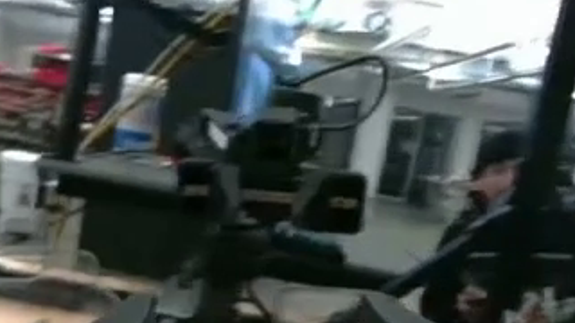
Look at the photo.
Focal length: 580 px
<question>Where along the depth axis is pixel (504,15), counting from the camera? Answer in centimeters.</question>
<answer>451.8 centimeters.</answer>
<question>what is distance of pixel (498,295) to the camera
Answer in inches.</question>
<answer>30.2 inches.</answer>
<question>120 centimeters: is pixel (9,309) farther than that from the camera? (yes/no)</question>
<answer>No.</answer>
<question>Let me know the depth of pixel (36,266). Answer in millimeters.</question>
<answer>669 millimeters.</answer>
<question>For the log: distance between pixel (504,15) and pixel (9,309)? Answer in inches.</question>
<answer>177.8 inches.</answer>
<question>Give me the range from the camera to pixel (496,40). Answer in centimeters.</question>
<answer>455.1 centimeters.</answer>
